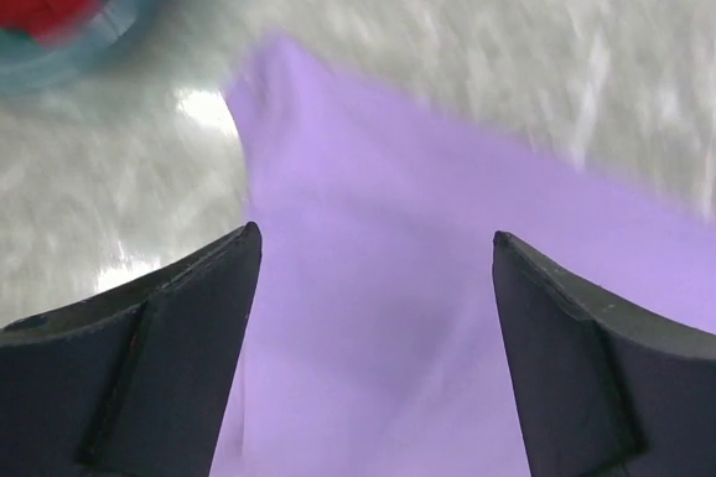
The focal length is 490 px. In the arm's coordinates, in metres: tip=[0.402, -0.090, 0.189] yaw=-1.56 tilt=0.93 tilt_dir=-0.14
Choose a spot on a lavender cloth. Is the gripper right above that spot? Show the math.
Lavender cloth: at (373, 374)
Going straight down, the gripper lands at: (339, 217)
Error right in the image ≈ 0.025 m
Error up in the image ≈ -0.105 m
Image right, in the arm's axes = (cos(yaw), sin(yaw)) = (cos(-1.56), sin(-1.56)) = (0.011, -1.000)
Image up, in the arm's axes = (-sin(yaw), cos(yaw)) = (1.000, 0.011)
Move = error right * image right + error up * image up = 0.025 * (0.011, -1.000) + (-0.105) * (1.000, 0.011) = (-0.105, -0.026) m
Target = tip + move = (0.402, -0.090) + (-0.105, -0.026) = (0.297, -0.116) m
Distance to move = sqrt((-0.105)^2 + (-0.026)^2) = 0.108 m
Lined up (within 0.02 m)? 0.108 >= 0.02, so no
